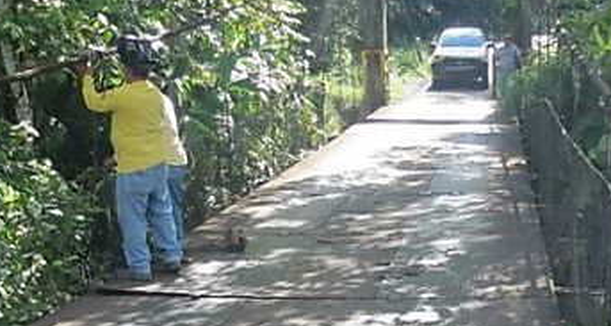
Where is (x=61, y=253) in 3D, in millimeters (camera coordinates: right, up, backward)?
(-1609, -604, -6940)

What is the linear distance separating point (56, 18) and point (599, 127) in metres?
3.69

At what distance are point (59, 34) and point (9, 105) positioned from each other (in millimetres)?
1177

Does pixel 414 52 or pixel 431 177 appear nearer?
pixel 431 177

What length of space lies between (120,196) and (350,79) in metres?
13.1

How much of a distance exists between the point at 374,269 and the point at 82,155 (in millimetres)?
3569

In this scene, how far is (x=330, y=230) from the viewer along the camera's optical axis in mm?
7382

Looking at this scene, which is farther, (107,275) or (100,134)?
(100,134)

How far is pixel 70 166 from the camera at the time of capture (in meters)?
8.74

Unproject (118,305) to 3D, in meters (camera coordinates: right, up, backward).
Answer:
(-0.98, -0.75, -5.49)

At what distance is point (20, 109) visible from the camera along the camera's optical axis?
7520 mm

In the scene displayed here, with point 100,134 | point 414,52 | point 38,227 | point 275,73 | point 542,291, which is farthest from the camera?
point 414,52

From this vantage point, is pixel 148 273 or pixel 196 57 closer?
pixel 148 273

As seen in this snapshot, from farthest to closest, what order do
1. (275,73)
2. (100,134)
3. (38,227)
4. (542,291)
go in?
(275,73) > (100,134) > (38,227) > (542,291)

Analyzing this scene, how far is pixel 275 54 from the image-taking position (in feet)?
32.6

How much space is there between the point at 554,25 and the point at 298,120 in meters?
4.23

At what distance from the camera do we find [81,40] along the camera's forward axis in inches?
294

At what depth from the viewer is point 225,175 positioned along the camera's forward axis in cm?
1002

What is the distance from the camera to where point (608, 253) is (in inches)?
150

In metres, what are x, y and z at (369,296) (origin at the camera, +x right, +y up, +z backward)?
(0.34, -0.72, -5.50)

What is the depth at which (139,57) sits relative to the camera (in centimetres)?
573

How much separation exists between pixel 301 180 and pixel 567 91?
9.88 feet

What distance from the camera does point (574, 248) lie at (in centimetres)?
541
